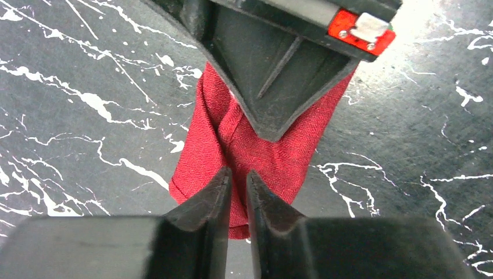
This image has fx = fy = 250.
Operator: How far is the red cloth seen at column 223, row 143 from the end of the gripper fingers?
Robot: Around 19 mm
